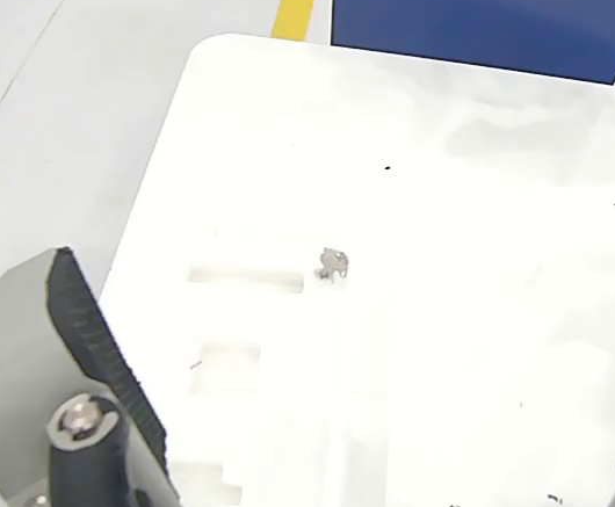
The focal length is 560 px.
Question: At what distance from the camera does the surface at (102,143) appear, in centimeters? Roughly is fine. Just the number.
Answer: 143

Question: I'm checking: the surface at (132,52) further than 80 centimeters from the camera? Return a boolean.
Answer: true

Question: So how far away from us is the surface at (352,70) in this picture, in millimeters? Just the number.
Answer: 689

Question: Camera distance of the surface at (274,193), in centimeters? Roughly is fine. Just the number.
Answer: 58

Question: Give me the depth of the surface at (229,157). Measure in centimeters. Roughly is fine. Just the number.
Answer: 60

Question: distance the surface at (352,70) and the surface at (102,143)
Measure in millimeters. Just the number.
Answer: 923

